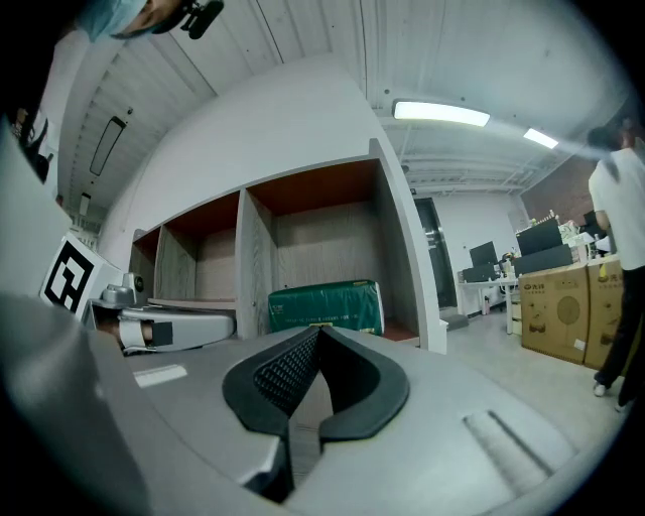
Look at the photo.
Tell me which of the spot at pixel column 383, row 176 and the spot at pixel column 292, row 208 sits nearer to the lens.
the spot at pixel column 383, row 176
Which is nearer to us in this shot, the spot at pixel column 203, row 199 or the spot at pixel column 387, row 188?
the spot at pixel column 387, row 188
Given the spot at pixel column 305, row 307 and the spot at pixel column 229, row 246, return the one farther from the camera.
the spot at pixel column 229, row 246
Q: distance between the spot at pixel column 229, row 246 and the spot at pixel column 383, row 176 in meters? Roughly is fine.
0.42 metres
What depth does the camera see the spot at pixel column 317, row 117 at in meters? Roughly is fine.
0.46 metres
